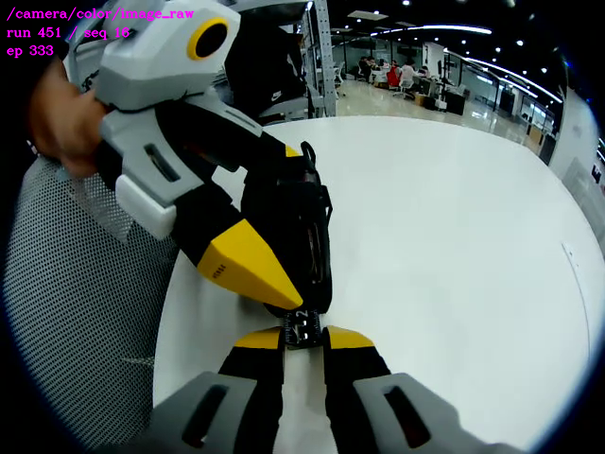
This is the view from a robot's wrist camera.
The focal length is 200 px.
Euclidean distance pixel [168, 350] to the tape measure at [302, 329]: 11.9 cm.
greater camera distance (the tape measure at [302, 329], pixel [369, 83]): Pixel [369, 83].
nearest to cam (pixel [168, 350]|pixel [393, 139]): Pixel [168, 350].
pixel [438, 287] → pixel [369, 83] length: 579.2 cm.
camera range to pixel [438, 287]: 13.2 cm.
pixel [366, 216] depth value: 18.9 cm.
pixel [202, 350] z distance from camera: 11.8 cm.
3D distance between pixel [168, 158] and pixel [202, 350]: 13.3 cm.
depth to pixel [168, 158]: 6.6 cm.
